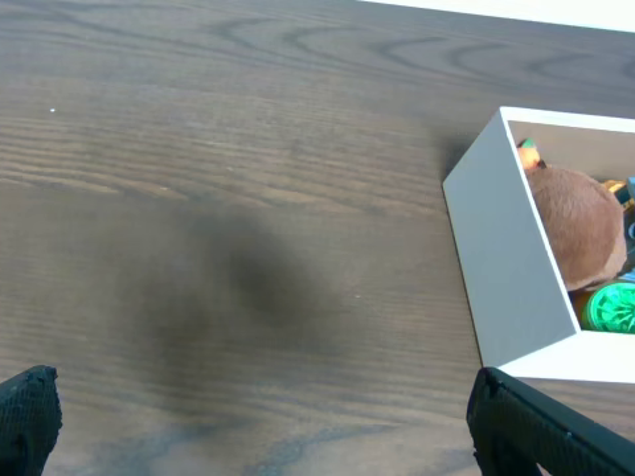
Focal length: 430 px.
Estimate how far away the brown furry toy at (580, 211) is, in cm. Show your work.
Real size ≈ 8.7 cm
Edge pixels: (565, 169), (605, 280)
Apparent size = √((605 − 565)² + (280 − 169)²) = 118 px
Distance from the camera = focal length × real size ÷ apparent size = 430 × 8.7 ÷ 118 = 31.7 cm
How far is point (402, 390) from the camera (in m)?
0.319
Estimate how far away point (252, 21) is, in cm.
52.5
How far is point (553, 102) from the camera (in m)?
0.505
